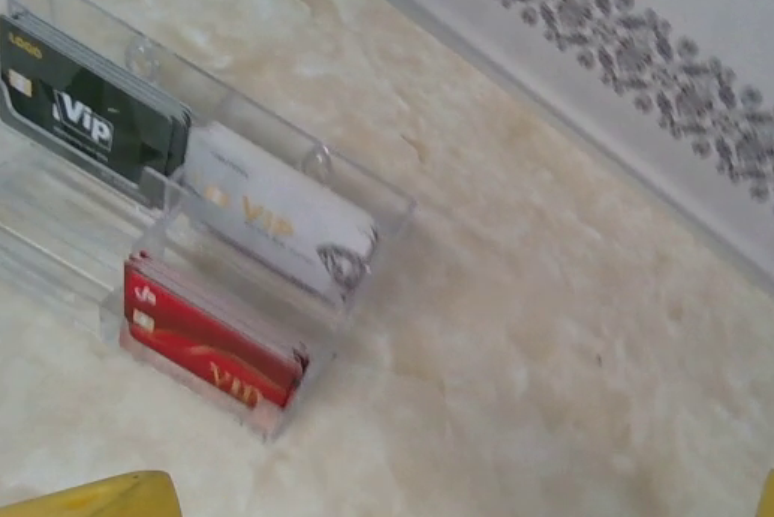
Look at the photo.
- If the black credit card at pixel 66,98 were slid straight toward the red credit card at pixel 189,334, would it move right or left across the image?
- Right
- Seen from the camera, is the motion right or left when the hand shifts sideways from where the black credit card at pixel 66,98 is to where the red credit card at pixel 189,334 is?
- Right
